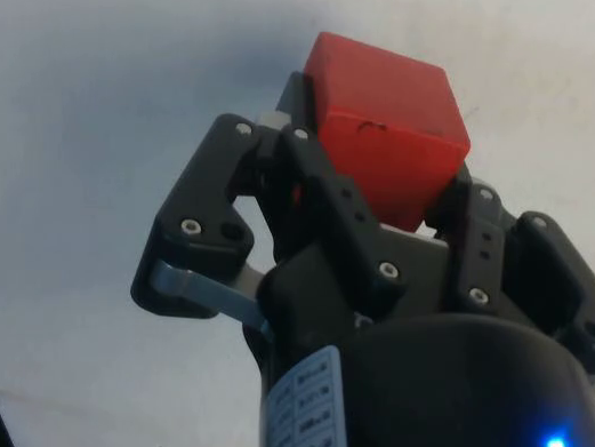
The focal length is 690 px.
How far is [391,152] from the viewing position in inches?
8.02

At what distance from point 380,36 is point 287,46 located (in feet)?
0.14

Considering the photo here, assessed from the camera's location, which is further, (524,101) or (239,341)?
(239,341)

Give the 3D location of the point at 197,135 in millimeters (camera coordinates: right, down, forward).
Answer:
(-52, -46, 359)

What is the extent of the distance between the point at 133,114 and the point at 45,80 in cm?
4.4

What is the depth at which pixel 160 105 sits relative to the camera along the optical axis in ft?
1.13

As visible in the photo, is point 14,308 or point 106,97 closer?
point 106,97

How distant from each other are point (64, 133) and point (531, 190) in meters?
0.26

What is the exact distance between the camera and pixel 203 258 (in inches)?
5.72

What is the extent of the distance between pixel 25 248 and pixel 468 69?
0.27 metres

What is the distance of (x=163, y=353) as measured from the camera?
0.49m

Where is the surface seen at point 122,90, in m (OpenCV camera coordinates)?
(-0.085, -0.065, 0.338)

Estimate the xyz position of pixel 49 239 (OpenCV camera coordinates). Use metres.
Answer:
(-0.146, 0.009, 0.409)

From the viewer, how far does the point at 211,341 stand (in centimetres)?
48.6

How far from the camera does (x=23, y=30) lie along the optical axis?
314mm

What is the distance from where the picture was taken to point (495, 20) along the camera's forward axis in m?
0.32

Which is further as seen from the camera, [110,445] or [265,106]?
[110,445]

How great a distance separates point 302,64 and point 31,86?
13.1cm

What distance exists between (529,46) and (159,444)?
1.428ft

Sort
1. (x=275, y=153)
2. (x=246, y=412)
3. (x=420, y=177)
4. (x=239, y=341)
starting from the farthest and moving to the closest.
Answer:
(x=246, y=412) > (x=239, y=341) > (x=420, y=177) > (x=275, y=153)

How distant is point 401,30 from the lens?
0.32 meters

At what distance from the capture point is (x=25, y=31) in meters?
0.32

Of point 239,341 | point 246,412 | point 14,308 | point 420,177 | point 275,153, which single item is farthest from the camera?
point 246,412
